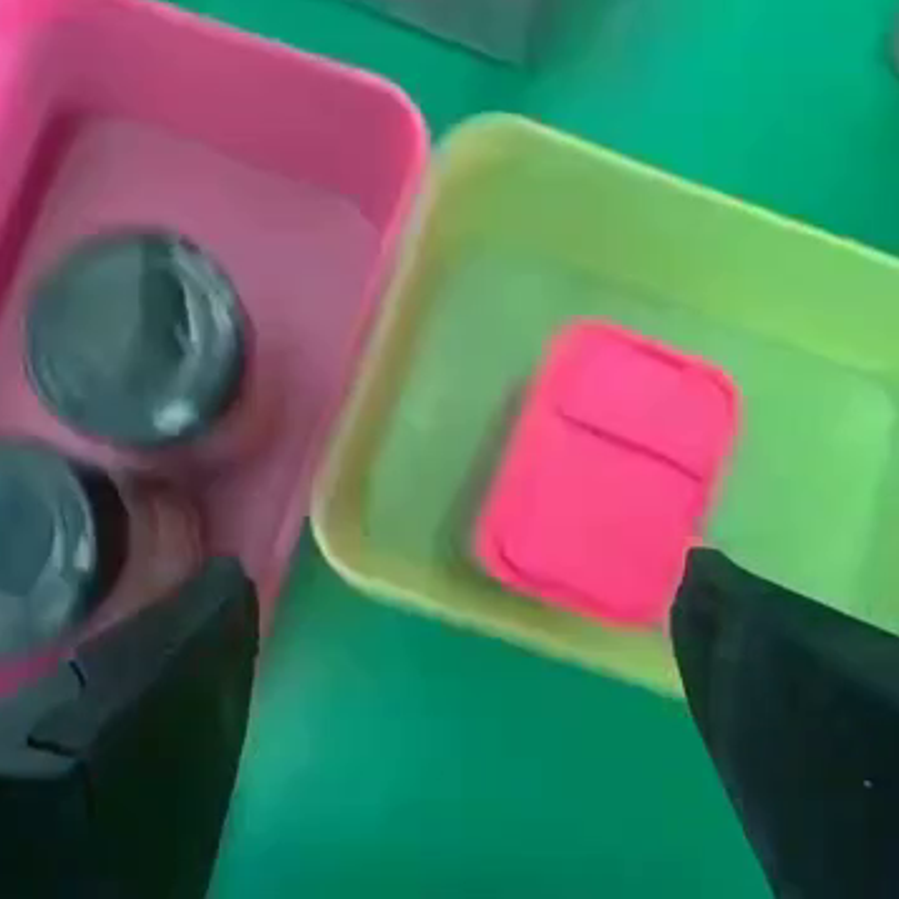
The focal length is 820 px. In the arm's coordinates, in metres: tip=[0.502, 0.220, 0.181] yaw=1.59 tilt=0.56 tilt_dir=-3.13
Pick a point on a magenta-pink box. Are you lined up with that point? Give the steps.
Magenta-pink box: pixel (605, 472)
Spot straight below the gripper: (429, 611)
Error right in the image ≈ 0.040 m
Error up in the image ≈ 0.031 m
Image right, in the arm's axes = (cos(yaw), sin(yaw)) = (cos(1.59), sin(1.59)) = (-0.019, 1.000)
Image up, in the arm's axes = (-sin(yaw), cos(yaw)) = (-1.000, -0.019)
Move = error right × image right + error up × image up = 0.040 × (-0.019, 1.000) + 0.031 × (-1.000, -0.019) = (-0.032, 0.039) m
Target = tip + move = (0.502, 0.220) + (-0.032, 0.039) = (0.470, 0.259) m
Length of the move = √((-0.032)² + 0.039²) = 0.050 m
Lined up (within 0.02 m)? 0.050 ≥ 0.02, so no
